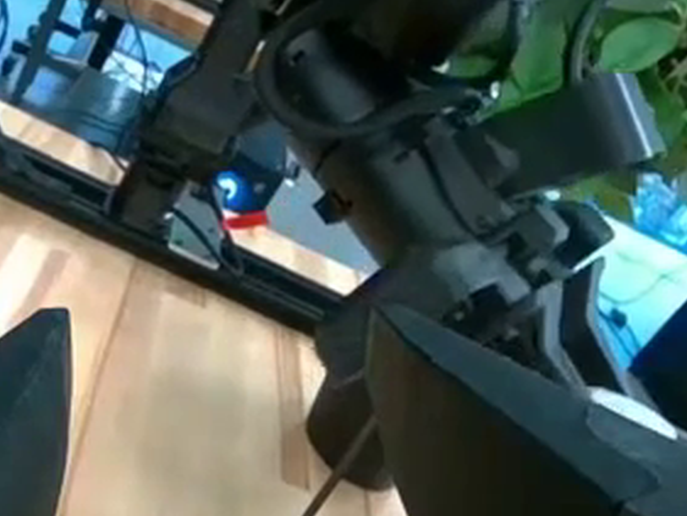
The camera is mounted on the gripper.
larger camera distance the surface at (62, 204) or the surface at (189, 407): the surface at (62, 204)
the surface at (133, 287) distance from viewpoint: 0.655 m
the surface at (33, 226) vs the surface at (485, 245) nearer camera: the surface at (485, 245)
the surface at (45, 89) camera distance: 2.919 m
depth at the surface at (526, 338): 0.283 m
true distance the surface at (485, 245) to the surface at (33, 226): 0.470 m
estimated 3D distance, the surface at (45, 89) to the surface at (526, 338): 2.982 m
